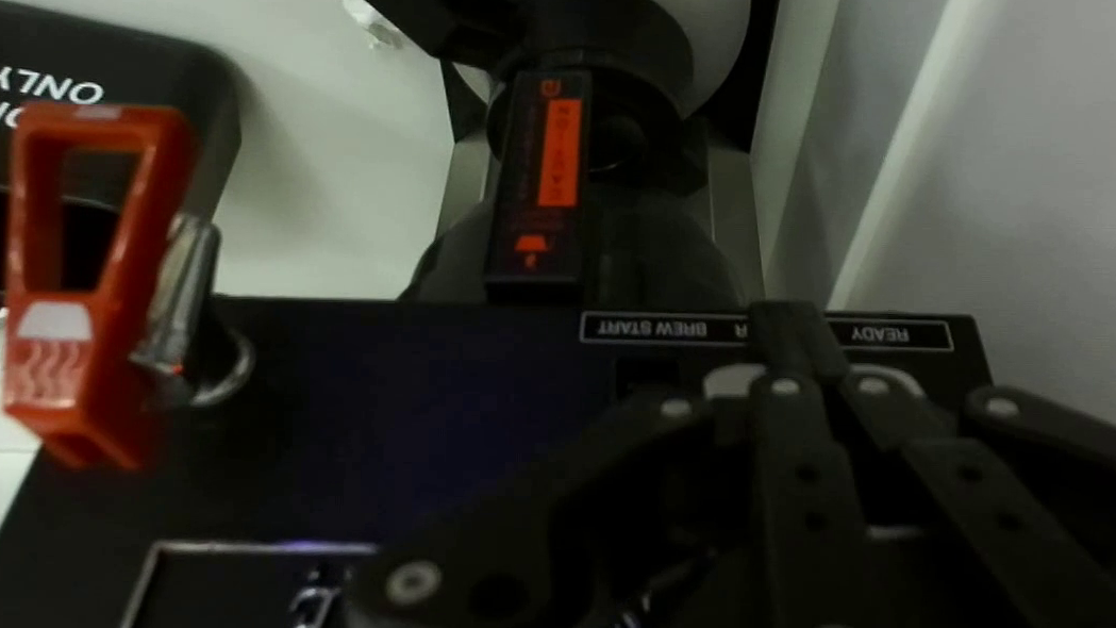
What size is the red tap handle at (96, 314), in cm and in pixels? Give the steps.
Real size ≈ 6.4 cm
Edges: (89, 464), (106, 106)
Size in the image = sqrt((106 - 89)^2 + (464 - 106)^2) = 358 px
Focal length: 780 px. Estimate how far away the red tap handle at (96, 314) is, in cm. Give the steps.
Distance from the camera = focal length * real size / size in the image = 780 * 6.4 / 358 = 13.9 cm
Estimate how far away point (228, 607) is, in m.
0.147
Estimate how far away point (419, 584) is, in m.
0.085
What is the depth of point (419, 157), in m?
0.622
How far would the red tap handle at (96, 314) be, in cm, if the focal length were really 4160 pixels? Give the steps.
Distance from the camera = focal length * real size / size in the image = 4160 * 6.4 / 358 = 74.4 cm
